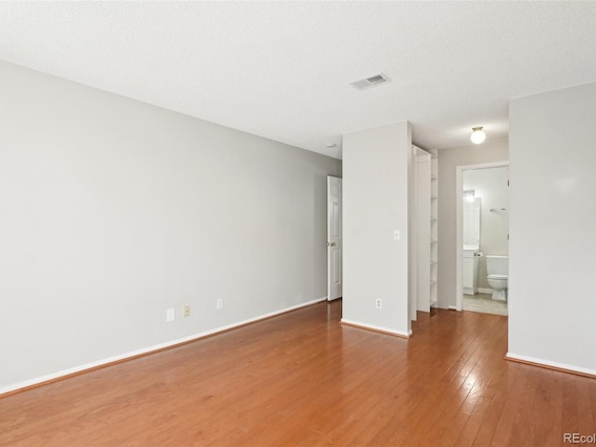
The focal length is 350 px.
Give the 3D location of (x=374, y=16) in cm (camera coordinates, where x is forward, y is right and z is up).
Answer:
(202, 44, 119)

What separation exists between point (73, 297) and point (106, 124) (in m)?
1.54

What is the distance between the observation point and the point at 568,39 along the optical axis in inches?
89.6

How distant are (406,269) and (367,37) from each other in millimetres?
2605

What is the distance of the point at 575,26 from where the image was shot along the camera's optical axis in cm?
214

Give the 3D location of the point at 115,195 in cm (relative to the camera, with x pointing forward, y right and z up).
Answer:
(323, -168, 26)

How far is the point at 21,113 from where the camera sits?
2669 millimetres

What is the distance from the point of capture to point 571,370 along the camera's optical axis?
2.99 meters

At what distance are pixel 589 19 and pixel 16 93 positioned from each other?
3.88m

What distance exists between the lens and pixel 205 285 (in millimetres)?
4025

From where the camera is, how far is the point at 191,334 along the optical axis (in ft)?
12.7

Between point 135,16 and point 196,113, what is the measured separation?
68.7 inches

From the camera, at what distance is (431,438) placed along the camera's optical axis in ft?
6.87

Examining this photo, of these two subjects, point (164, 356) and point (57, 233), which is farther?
point (164, 356)

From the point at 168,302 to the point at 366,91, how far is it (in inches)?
112

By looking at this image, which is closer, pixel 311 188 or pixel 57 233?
pixel 57 233

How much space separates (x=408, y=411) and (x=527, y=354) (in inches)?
62.0

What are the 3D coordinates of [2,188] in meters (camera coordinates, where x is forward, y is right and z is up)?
(2.56, -2.17, 0.26)

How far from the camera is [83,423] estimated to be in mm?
2236

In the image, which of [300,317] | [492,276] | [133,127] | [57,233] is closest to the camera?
[57,233]

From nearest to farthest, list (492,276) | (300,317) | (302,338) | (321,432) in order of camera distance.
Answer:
(321,432) → (302,338) → (300,317) → (492,276)

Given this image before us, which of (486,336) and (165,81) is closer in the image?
(165,81)

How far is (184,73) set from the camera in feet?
9.22
